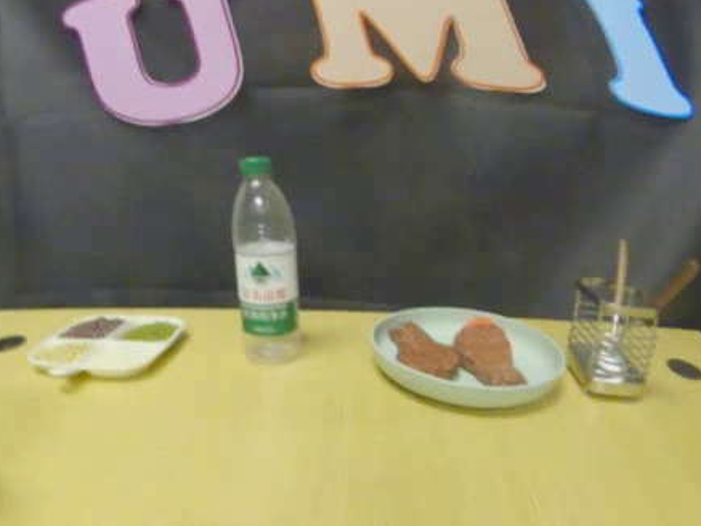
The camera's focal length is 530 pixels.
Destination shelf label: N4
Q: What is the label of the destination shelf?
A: The destination shelf is labeled N4.
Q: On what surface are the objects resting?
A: A yellow tabletop.
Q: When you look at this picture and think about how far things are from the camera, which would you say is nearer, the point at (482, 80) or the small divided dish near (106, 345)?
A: small divided dish near (106, 345)
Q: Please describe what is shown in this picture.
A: The picture shows a divided dish of colored contents, a plastic bottle with a green cap, a pale plate holding brown food-like items, and a metal mesh holder containing utensils, all arranged in front of a dark backdrop with large letters.
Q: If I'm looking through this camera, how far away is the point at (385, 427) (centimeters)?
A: 42.7
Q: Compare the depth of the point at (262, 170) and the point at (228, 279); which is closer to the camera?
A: point at (262, 170)
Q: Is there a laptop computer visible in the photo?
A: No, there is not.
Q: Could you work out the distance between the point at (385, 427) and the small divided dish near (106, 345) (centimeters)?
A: 33.6
